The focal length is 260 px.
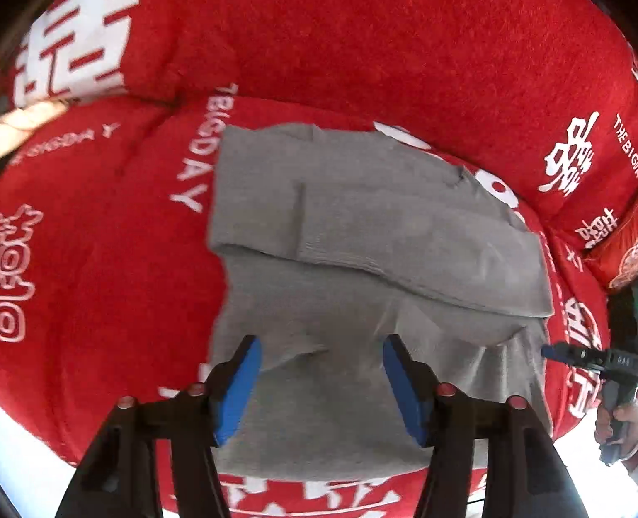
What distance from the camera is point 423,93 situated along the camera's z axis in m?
0.259

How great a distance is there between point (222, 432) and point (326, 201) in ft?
0.674

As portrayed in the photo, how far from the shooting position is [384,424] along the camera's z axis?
0.500 ft

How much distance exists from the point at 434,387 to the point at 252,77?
1.194 feet

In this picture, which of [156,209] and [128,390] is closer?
[128,390]

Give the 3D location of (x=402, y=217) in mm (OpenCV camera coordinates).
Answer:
(86, -44, 253)

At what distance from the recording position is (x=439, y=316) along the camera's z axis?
0.214m

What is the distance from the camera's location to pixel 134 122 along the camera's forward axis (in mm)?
263

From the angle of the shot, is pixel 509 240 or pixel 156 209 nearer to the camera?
pixel 156 209

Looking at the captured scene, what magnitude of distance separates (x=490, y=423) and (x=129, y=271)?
0.875ft

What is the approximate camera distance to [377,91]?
0.889ft

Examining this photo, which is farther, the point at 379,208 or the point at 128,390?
the point at 379,208

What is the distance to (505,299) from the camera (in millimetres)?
247

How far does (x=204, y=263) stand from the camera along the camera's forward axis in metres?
0.200

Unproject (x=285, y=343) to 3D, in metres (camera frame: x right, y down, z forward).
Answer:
(-0.024, 0.060, 0.174)

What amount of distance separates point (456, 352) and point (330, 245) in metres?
0.148

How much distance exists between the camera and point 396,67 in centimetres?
23.4

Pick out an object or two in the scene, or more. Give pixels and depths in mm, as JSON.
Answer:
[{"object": "grey knitted garment", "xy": [361, 281], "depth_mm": 211}]
